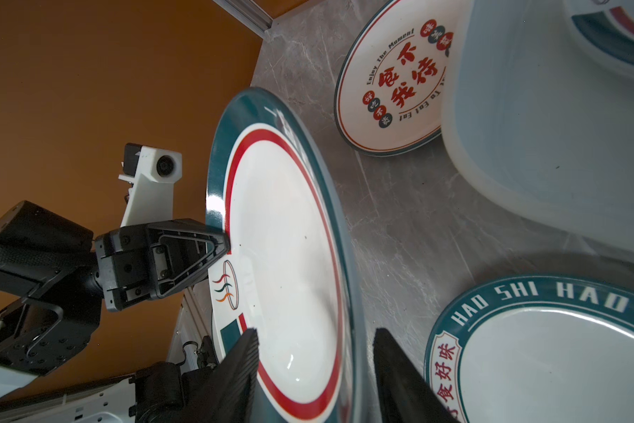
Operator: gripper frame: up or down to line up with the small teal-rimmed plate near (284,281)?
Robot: down
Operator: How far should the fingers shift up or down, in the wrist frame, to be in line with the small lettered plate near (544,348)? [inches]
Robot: down by 3.0 inches
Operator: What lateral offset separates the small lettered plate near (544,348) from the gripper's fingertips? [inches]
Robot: right by 6.6 inches
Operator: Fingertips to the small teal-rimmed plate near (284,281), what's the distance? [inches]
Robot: 2.5 inches
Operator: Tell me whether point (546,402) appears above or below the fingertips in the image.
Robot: below
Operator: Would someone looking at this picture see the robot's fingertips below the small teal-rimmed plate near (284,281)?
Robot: yes
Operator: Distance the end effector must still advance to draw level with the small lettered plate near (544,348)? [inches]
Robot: 1.8 inches
